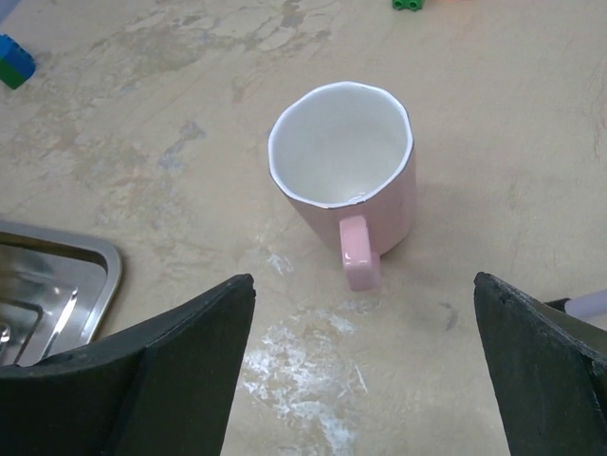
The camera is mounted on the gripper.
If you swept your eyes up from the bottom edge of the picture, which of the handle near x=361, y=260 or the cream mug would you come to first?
The handle

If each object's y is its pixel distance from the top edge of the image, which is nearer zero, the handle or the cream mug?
The cream mug

